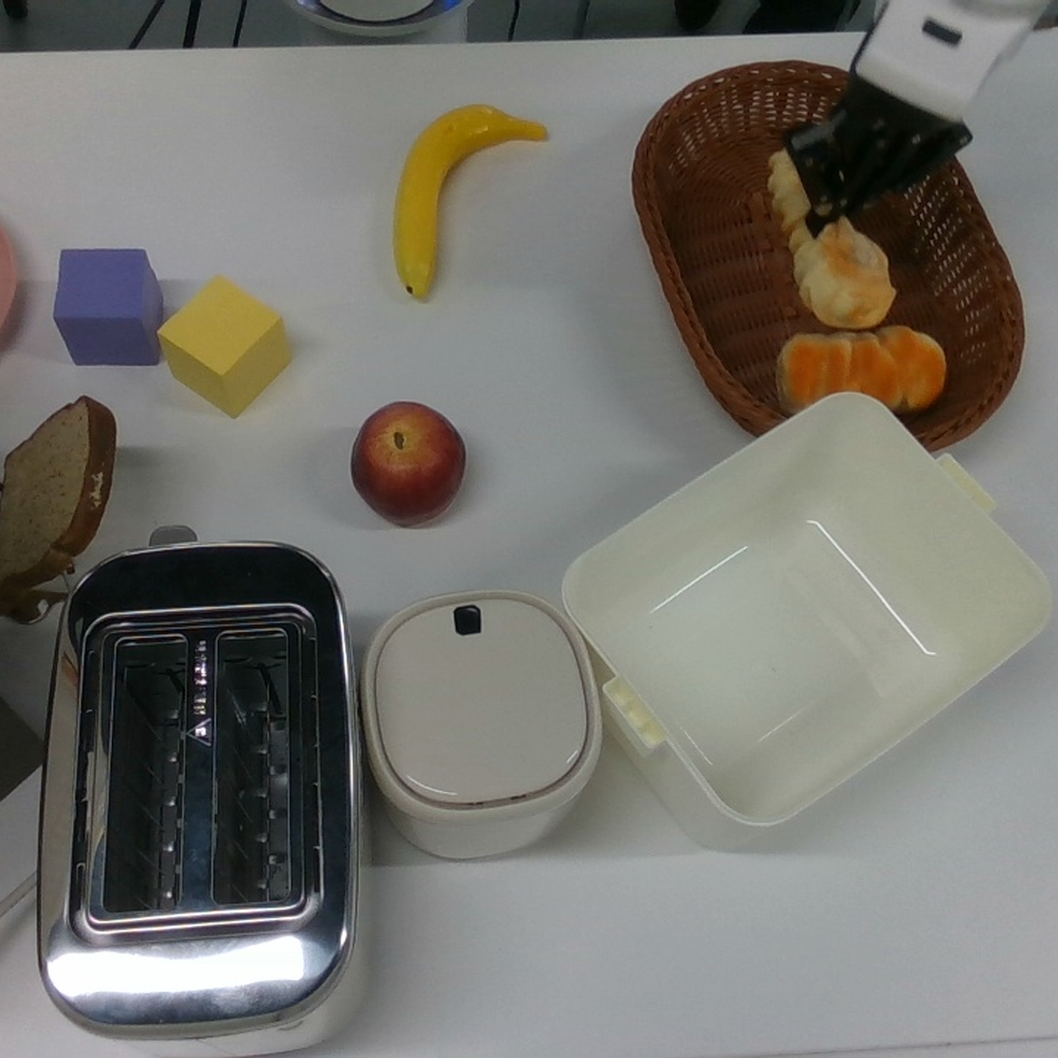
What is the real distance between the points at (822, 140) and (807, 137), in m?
0.009
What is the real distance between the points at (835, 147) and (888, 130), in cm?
4.6
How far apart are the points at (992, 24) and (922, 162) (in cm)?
16.3
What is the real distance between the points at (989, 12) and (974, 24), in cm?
1.1
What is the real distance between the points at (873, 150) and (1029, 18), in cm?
12.8
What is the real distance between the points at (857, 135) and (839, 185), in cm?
5.4
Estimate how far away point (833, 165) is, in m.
0.87
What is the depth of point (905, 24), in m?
0.70
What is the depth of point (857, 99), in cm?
79.5
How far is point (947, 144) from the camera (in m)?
0.85
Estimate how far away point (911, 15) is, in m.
0.70
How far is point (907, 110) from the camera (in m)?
0.78
